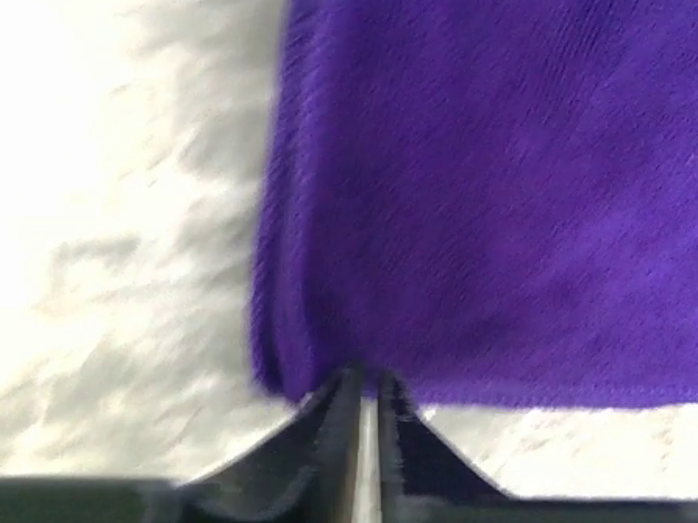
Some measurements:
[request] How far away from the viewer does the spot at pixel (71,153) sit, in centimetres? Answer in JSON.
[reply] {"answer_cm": 11.5}
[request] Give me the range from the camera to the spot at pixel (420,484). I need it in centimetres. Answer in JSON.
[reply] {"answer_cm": 7.6}
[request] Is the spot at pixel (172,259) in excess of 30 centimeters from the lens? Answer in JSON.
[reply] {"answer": false}
